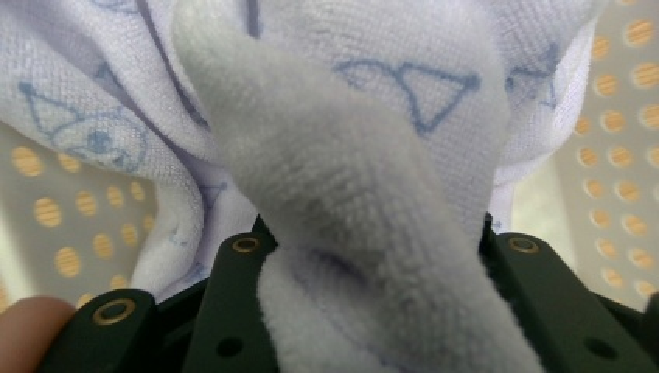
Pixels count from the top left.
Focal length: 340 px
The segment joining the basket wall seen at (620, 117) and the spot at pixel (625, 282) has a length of 0.076 m.
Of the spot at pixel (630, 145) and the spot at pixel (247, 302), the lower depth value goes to the spot at pixel (247, 302).
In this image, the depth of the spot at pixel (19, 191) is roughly 0.088 m.
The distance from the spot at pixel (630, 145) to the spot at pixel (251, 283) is 0.152 m.
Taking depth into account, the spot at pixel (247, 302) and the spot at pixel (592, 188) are 0.164 m apart.
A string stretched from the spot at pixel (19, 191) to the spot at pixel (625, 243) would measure 0.220 m.
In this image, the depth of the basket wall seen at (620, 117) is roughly 0.132 m.
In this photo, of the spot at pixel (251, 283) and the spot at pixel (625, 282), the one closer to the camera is the spot at pixel (251, 283).
